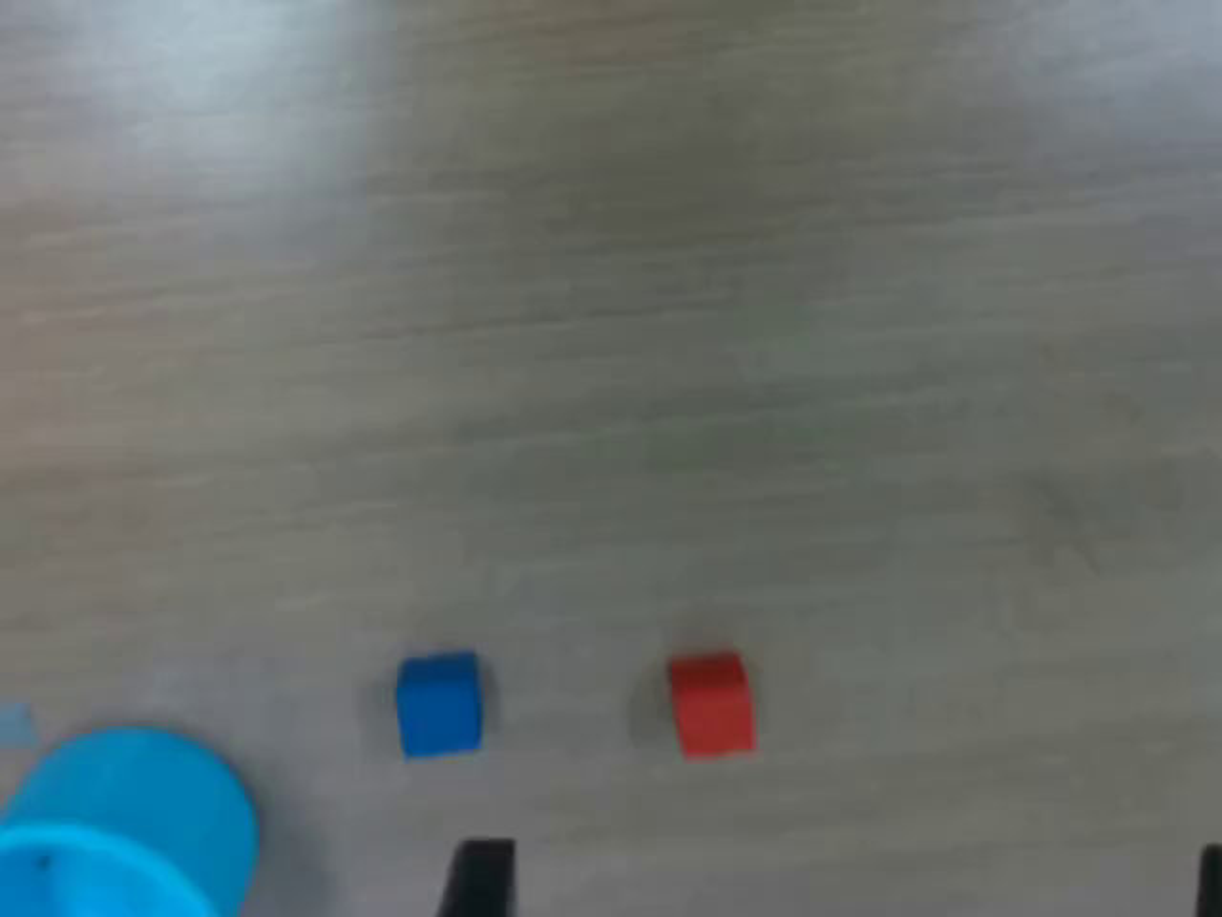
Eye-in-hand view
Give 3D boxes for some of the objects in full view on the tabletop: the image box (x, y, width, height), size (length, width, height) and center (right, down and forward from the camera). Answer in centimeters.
blue cube: [395, 651, 88, 107], [2.7, 2.7, 2.8], [-5.8, 8.1, 40.0] cm
red cube: [668, 651, 88, 107], [2.7, 2.6, 2.6], [3.4, 8.4, 40.8] cm

